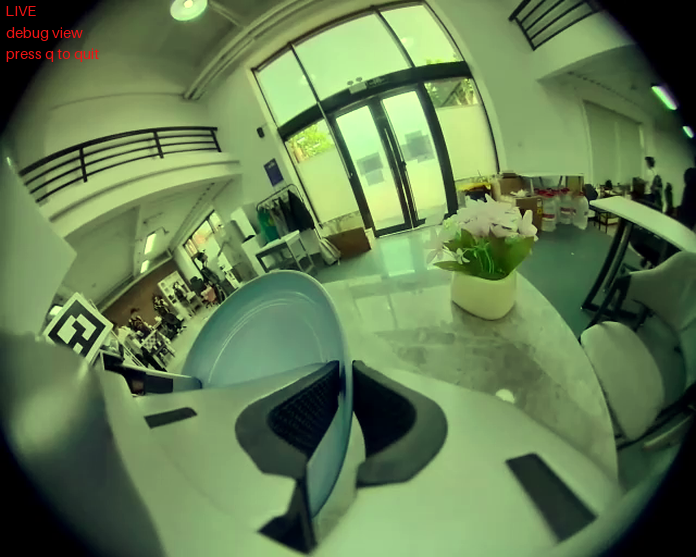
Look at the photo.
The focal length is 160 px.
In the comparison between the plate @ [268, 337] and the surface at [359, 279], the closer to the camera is the plate @ [268, 337].
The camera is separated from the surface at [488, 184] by 1.8 metres.
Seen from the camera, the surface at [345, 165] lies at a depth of 2.4 metres.
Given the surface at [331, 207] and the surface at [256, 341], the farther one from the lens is the surface at [331, 207].
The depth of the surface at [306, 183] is 2.8 metres.
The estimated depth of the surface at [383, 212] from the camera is 2.7 metres.
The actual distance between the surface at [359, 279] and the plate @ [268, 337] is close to 0.4 metres.
